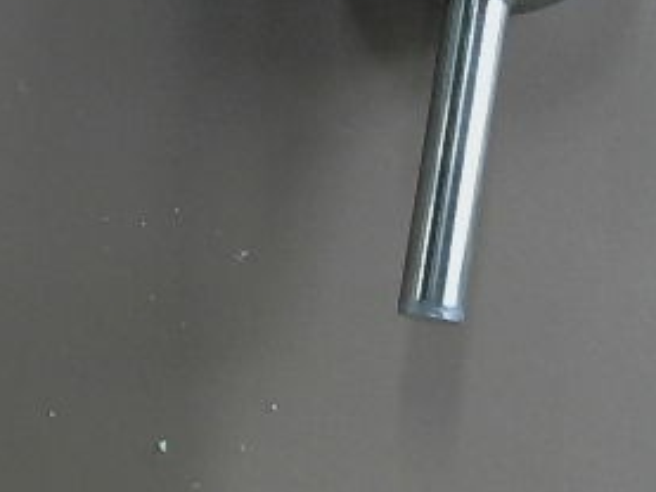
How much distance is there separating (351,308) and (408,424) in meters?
0.042

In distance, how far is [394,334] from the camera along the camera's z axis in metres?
0.354

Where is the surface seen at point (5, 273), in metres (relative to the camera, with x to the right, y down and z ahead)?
(-0.103, 0.009, 0.357)

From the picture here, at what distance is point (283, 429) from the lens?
1.160 feet

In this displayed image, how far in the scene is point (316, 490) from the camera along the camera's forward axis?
0.353 metres

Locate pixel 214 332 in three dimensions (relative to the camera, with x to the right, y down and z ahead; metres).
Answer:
(-0.037, 0.028, 0.355)

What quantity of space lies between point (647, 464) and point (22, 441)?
0.201m

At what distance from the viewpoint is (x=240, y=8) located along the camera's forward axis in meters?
0.359

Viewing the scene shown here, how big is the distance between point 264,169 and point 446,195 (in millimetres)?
77

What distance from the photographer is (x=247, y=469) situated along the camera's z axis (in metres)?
0.353

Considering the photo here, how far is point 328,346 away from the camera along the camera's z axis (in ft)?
1.163

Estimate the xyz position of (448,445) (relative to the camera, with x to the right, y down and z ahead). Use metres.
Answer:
(0.039, 0.065, 0.352)

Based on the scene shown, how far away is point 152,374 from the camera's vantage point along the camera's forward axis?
1.166 feet

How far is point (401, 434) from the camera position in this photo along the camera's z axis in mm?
353

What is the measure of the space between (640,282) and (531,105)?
68 millimetres

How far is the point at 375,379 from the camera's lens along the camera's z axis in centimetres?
35.4

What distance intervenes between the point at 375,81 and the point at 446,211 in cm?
7.3

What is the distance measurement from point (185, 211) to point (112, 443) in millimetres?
78
